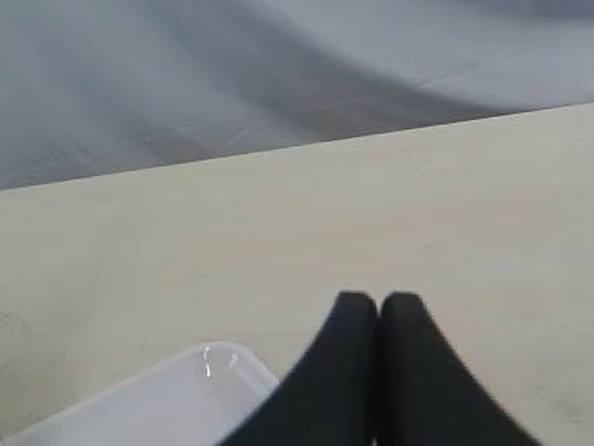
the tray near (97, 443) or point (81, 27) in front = The tray near (97, 443)
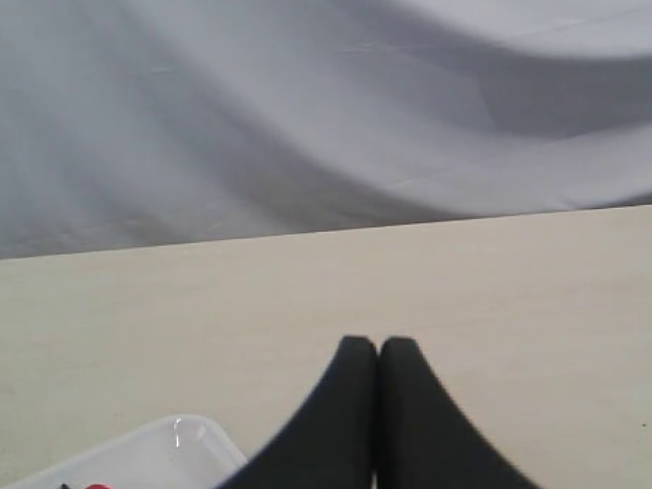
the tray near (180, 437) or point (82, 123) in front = The tray near (180, 437)
